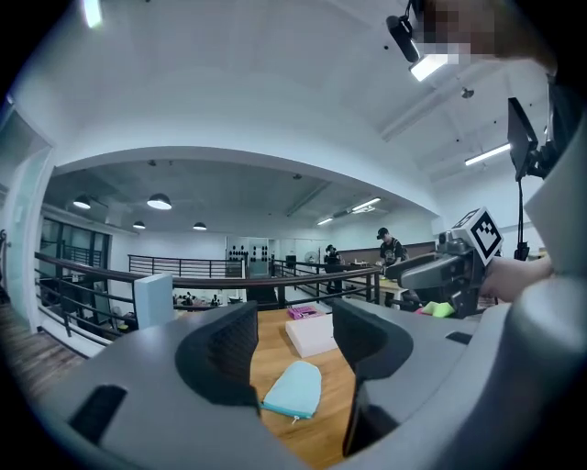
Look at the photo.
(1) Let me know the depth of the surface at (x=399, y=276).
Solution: 0.17 m
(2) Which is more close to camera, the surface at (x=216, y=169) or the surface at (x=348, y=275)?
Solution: the surface at (x=348, y=275)
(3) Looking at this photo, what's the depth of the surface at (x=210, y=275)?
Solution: 5.55 m
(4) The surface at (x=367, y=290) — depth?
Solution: 1.73 m
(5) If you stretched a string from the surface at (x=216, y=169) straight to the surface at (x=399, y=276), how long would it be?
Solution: 4.19 m
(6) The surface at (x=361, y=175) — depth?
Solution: 1.73 m
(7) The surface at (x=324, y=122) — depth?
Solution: 1.66 m
